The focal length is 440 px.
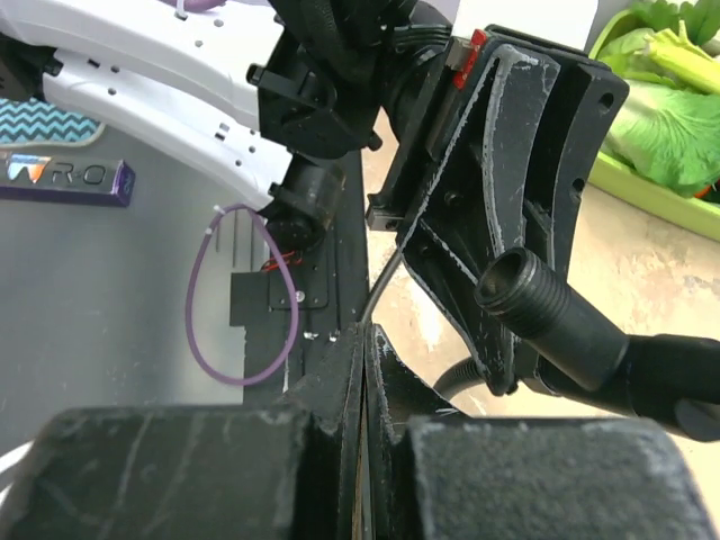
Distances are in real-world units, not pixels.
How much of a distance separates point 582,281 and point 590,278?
0.012 meters

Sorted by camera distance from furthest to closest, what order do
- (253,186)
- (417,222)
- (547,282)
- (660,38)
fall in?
(660,38) > (253,186) > (417,222) > (547,282)

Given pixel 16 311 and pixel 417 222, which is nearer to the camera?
pixel 417 222

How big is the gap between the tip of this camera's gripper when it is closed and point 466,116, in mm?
86

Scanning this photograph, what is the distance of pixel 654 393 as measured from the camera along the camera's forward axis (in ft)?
0.357

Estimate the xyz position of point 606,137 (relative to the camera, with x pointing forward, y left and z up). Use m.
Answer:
(0.525, -0.285, 0.167)

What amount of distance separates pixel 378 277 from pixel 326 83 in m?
0.311

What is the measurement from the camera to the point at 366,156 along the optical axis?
606 mm

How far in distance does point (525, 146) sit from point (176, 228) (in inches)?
19.37

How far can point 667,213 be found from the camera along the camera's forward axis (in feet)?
1.863

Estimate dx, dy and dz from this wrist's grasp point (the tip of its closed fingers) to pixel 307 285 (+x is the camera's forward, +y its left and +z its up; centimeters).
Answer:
(38.8, 7.3, 0.8)

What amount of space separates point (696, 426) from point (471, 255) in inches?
3.80

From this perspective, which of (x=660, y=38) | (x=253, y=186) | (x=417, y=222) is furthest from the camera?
(x=660, y=38)

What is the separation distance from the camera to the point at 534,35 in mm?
163

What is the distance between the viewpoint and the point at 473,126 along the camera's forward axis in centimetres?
16.5

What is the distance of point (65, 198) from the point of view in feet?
1.761

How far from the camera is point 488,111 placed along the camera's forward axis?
152 mm

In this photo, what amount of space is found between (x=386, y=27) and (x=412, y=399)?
196 millimetres

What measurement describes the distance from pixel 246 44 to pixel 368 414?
0.262 m

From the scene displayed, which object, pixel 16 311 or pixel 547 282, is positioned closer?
pixel 547 282

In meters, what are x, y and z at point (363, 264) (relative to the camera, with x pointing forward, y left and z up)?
(0.559, 0.006, 0.015)

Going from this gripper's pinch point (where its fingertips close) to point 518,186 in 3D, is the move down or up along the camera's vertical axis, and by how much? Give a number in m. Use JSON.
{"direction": "up", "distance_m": 0.051}

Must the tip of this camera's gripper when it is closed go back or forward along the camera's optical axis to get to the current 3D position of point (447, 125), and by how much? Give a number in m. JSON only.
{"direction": "forward", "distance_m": 0.021}

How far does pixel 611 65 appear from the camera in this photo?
54.5 cm

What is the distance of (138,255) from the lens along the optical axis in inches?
21.16

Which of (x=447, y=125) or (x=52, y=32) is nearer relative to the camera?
(x=447, y=125)

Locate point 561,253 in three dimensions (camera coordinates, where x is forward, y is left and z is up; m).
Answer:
(0.174, -0.076, 0.009)
